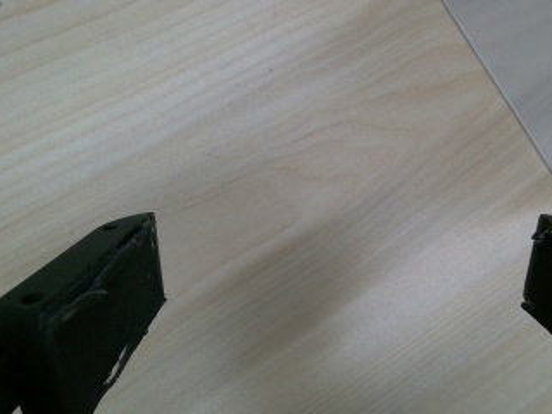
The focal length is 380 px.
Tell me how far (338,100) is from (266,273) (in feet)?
0.275

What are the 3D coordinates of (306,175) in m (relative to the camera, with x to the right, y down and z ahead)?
(0.014, -0.014, 0.165)

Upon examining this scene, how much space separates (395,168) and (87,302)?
0.446ft

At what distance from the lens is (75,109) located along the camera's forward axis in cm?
16.7

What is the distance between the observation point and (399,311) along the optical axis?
6.31 inches

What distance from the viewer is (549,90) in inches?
6.75

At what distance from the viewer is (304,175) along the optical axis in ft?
0.543

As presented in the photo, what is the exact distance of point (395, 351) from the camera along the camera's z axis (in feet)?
0.521

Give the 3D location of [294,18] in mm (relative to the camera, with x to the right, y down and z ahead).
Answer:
(9, -87, 173)

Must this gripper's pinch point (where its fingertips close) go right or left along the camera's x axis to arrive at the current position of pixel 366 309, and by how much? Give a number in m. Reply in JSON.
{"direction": "right", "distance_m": 0.020}

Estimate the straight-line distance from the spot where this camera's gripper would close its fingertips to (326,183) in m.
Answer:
0.056

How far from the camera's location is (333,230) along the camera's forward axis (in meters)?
0.163

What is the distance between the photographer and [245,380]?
0.514ft

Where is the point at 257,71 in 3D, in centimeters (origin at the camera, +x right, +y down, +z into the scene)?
(-0.8, -6.1, 17.0)

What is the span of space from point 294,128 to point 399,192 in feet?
0.182

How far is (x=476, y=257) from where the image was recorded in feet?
0.535

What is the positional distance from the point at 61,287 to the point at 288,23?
15.1cm

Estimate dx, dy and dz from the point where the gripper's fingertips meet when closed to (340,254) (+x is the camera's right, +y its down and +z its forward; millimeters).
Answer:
(9, 13, 50)

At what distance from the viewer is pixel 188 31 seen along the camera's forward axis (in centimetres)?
17.1

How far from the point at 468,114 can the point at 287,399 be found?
15.2 cm

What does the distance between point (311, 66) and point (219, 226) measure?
0.083m

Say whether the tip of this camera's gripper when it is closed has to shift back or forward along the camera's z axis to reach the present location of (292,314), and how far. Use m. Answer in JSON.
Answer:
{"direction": "forward", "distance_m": 0.047}
